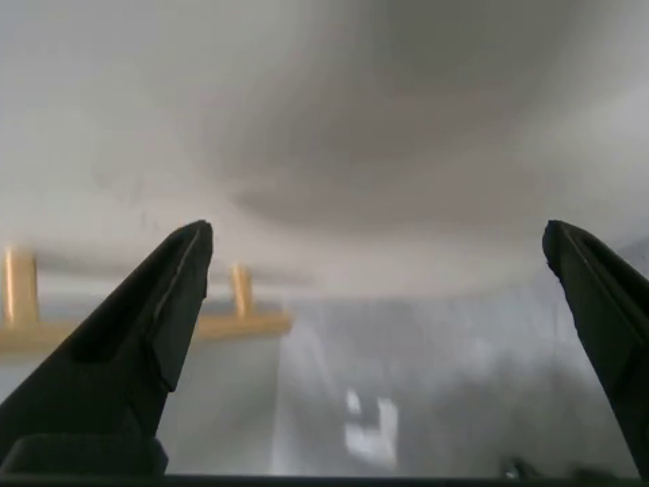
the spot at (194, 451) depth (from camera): 80.5 cm.
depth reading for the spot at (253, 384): 89.3 cm.
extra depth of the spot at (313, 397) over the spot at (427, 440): 18.0 cm.
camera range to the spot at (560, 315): 65.8 cm.
